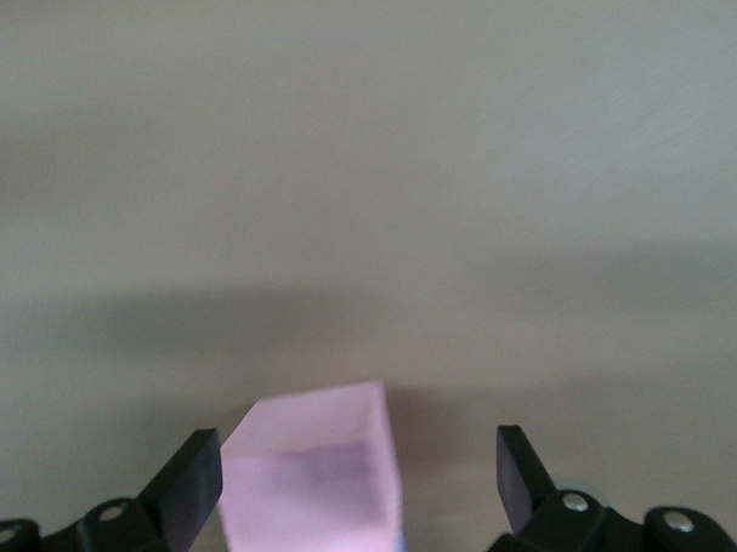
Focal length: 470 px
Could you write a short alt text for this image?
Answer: A pale pink-purple block between the black fingers of a gripper, against a plain greyish-beige surface.
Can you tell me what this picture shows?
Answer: A pale pinkish-purple block sits between two black gripper fingers at the bottom of the view, against a plain, blurry greyish-beige surface with soft shadows.
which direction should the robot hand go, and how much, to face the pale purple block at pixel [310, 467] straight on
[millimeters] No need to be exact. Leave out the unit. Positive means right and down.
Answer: [-17, 8]
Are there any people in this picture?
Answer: No, nobody is visible.
